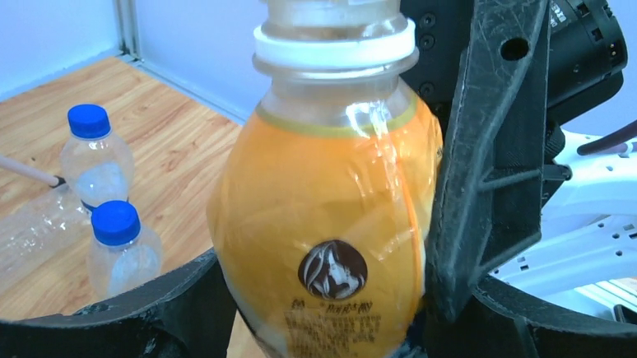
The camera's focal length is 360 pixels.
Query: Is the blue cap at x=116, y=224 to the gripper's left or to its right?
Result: Compared with the jaws, the blue cap at x=116, y=224 is off to the left.
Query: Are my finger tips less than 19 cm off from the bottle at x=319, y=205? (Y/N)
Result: Y
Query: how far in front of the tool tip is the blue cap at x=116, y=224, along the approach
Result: The blue cap at x=116, y=224 lies ahead of the gripper tips, along the gripper axis, by 6.4 cm.
